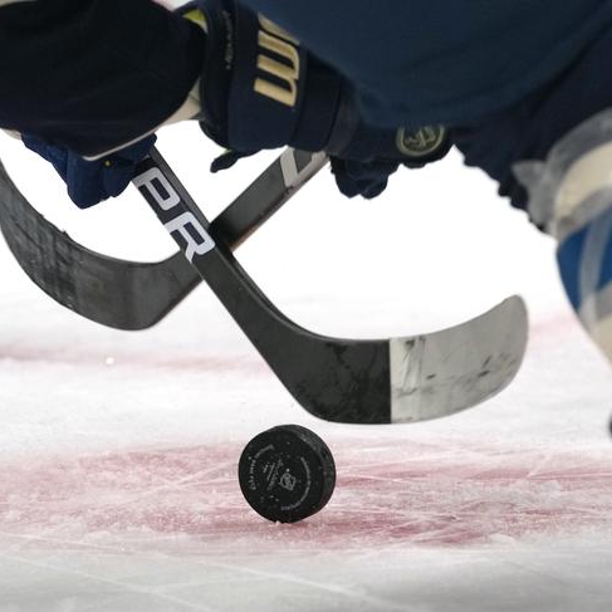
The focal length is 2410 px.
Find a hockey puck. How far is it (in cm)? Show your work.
Pixel: (287, 474)
Opposite edges: (282, 425), (292, 522)
Size in pixels = sqrt((292 - 282)**2 + (522 - 425)**2) = 98 px
Real size ~ 7.7 cm
Depth = focal length * real size / size in pixels = 2410 * 7.7 / 98 = 189.4 cm
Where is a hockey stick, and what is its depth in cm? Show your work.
Pixel: (344, 361)
Opposite edges: (133, 184), (484, 398)
Size in pixels = sqrt((484 - 133)**2 + (398 - 184)**2) = 411 px
Real size ~ 32.4 cm
Depth = focal length * real size / size in pixels = 2410 * 32.4 / 411 = 190.0 cm
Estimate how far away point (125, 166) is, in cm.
194.0
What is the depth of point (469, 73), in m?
1.595
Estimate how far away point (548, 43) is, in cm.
159.3
